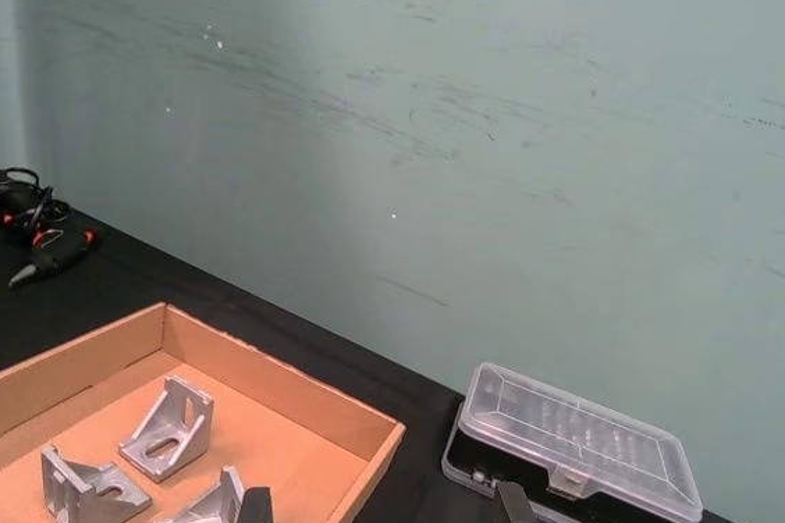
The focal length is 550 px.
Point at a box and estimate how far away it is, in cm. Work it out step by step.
Pixel: (603, 475)
Edge pixels: (460, 414), (700, 517)
Size in pixels = √((700 - 460)² + (517 - 414)²) = 261 px
Real size ≈ 15.6 cm
Depth = focal length · real size / size in pixels = 550 · 15.6 / 261 = 32.9 cm
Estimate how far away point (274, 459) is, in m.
0.351
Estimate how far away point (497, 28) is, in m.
0.603
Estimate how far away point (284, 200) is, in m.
0.806
